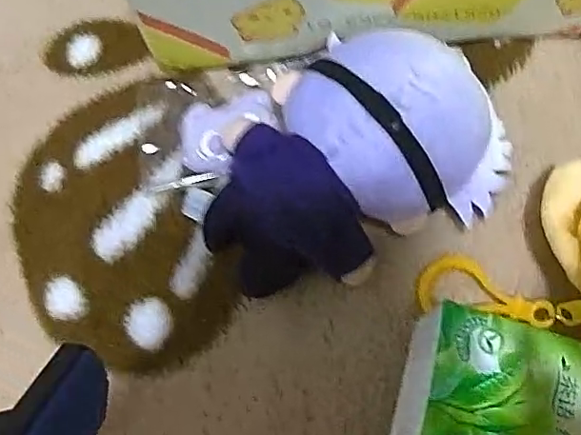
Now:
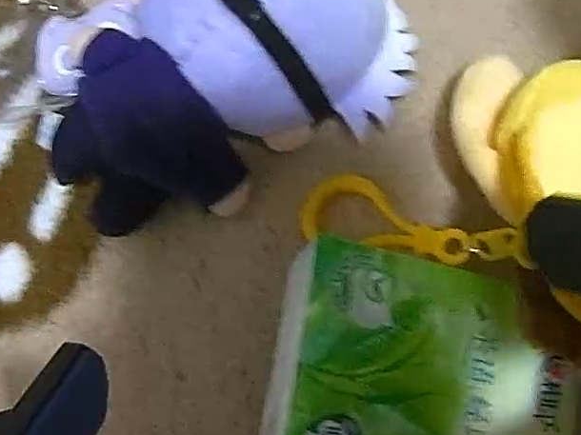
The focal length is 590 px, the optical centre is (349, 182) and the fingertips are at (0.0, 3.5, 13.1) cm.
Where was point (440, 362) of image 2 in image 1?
[534, 401]
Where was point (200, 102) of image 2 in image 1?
[344, 190]
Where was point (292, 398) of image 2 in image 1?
[422, 427]
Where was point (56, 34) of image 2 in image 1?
[203, 120]
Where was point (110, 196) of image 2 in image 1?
[253, 264]
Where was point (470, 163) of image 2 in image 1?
[556, 247]
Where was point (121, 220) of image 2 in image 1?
[264, 284]
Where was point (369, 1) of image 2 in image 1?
[479, 113]
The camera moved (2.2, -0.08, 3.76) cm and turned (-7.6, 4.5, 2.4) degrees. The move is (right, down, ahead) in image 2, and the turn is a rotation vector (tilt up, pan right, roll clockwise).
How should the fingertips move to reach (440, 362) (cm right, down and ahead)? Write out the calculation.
In image 1: (534, 401)
Lens distortion: too large to triangulate
Depth by eye ≈ 12.4 cm
Right of the camera = (x − centre x) × depth / focal length = (440 − 349) × 12.4 / 590 = 1.9 cm
Down from the camera = (y − centre y) × depth / focal length = (362 − 182) × 12.4 / 590 = 3.8 cm
From the fingertips = (right, down, depth) − fingertips = (1.9, 3.8, 12.4) − (0.0, 3.5, 13.1) = (1.9, 0.3, -0.7) cm
Would the fingertips close on that exact spot? maybe
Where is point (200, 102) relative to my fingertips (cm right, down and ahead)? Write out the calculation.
In image 1: (344, 190)
Lens distortion: small
Without the rotation = (344, 190) rotated by (7.6, -4.5, -2.4) degrees = (296, 112)
Parallax in x = 296 − 200 = 96 px
Pixels from centre = 296 − 349 = -53 px
Depth = (focal length × move right − pixels from centre × move ahead) / parallax = (590 × 2.2 − (-53) × 3.76) / 96 = (1298 − (-199.28)) / 96 = 1497.28 / 96 = 15.6 cm
Right of the camera ≈ -4.1 cm
Down from the camera ≈ -2.2 cm
From the fingertips = (right, down, depth) − fingertips = (-4.1, -2.2, 15.6) − (0.0, 3.5, 13.1) = (-4.1, -5.7, 2.5) cm
Would the fingertips close on that exact spot? no
